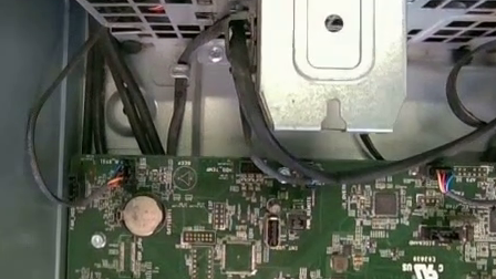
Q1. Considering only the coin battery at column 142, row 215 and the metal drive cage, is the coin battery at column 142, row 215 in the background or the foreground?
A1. The background.

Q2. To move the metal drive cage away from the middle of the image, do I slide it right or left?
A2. Right.

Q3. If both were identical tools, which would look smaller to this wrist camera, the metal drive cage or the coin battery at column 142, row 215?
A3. The coin battery.

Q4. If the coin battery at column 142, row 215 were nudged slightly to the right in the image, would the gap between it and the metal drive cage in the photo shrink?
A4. Yes.

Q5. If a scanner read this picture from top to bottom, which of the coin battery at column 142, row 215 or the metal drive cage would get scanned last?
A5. The coin battery.

